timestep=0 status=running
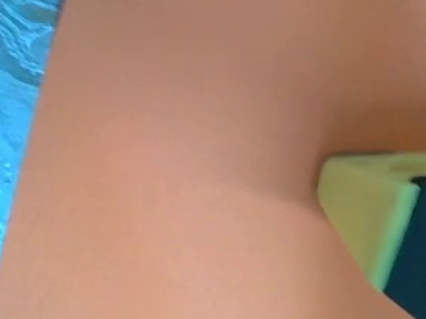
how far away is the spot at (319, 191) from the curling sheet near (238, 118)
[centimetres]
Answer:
3.7 cm
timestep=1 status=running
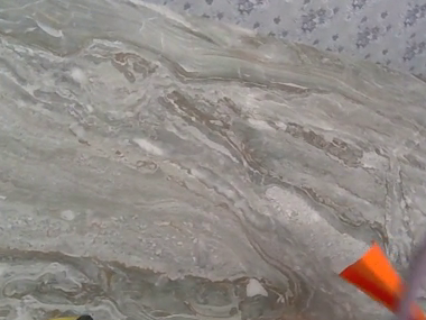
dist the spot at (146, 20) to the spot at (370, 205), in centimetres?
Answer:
37.9 cm
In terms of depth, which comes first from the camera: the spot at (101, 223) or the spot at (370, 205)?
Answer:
the spot at (101, 223)
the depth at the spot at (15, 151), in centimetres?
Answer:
40.4 cm
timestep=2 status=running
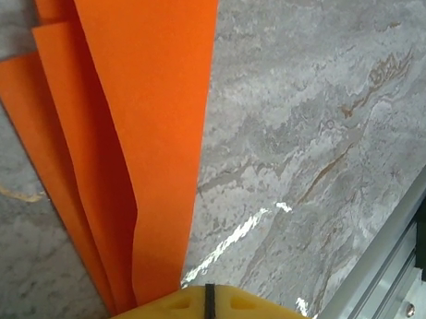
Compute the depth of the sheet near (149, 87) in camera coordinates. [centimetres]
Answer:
7.2 cm
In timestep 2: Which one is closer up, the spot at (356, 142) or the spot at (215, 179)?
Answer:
the spot at (215, 179)
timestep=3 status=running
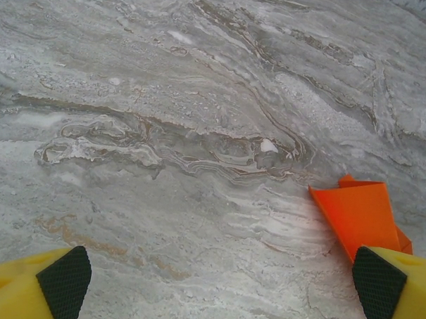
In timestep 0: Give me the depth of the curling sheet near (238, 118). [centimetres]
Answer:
18.4 cm
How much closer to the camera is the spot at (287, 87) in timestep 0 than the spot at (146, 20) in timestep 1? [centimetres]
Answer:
40.7 cm
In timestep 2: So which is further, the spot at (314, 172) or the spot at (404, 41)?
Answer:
the spot at (404, 41)
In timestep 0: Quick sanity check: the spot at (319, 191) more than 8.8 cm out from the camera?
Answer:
yes
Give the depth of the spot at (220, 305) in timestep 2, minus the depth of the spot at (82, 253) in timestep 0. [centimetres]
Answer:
-9.4 cm
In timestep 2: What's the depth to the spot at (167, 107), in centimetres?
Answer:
7.5 cm
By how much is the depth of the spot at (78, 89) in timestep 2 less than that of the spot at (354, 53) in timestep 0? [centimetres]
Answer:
12.8 cm
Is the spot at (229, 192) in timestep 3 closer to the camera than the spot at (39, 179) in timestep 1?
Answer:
yes
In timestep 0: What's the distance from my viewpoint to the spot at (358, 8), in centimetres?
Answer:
19.0 cm
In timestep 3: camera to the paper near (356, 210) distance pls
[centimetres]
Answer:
27.2 cm
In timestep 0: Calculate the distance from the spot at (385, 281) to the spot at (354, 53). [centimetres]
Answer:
7.1 cm
